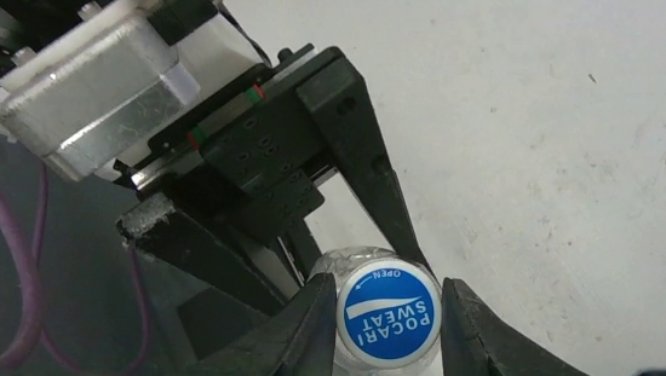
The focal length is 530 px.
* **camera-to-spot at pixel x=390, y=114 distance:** 0.60 m
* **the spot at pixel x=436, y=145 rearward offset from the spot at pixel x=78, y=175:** 0.43 m
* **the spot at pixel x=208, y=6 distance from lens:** 0.14 m
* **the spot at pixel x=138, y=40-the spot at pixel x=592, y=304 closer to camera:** the spot at pixel x=138, y=40
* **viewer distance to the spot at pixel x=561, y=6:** 0.58 m
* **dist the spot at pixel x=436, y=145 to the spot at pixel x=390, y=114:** 0.07 m
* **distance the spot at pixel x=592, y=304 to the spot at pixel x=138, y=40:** 0.47 m
